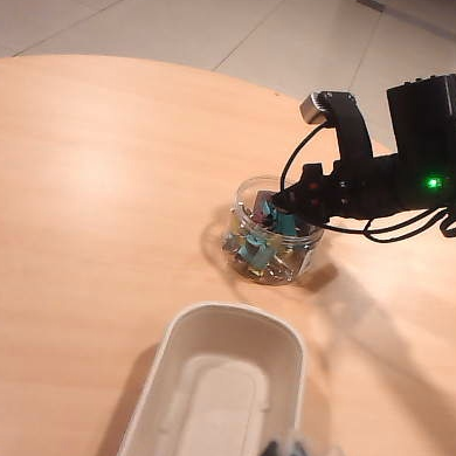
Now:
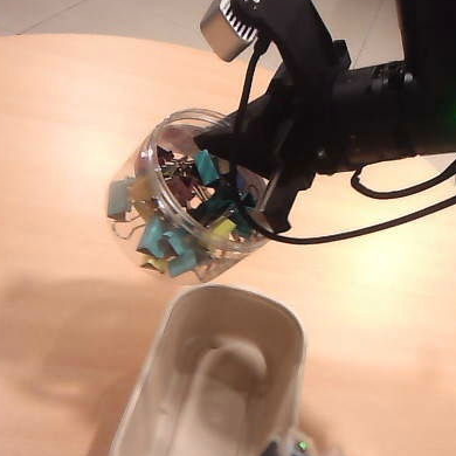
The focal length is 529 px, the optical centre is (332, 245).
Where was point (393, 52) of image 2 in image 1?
[391, 72]
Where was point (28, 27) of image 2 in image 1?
[29, 46]
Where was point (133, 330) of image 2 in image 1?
[135, 349]
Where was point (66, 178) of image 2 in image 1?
[68, 197]
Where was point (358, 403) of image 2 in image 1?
[359, 421]
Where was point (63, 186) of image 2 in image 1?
[65, 205]
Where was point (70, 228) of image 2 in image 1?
[72, 247]
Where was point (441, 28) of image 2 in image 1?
moved
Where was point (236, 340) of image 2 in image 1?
[238, 359]
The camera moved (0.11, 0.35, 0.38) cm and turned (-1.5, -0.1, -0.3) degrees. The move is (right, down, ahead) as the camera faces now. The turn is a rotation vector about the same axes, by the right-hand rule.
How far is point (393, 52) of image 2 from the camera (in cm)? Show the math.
In image 1: (391, 72)
Lens distortion: small
Corrected for the turn = (391, 72) rotated by (1.5, 0.1, 0.3) degrees = (393, 57)
Shift in y = 57 - 52 = 5 px, too small to triangulate
Depth by eye ≈ 295.1 cm
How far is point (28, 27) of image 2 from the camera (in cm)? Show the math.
In image 1: (29, 46)
Lens distortion: small
Corrected for the turn = (29, 46) rotated by (1.5, 0.1, 0.3) degrees = (28, 29)
Shift in y = 29 - 27 = 2 px, too small to triangulate
Depth by eye ≈ 200.7 cm
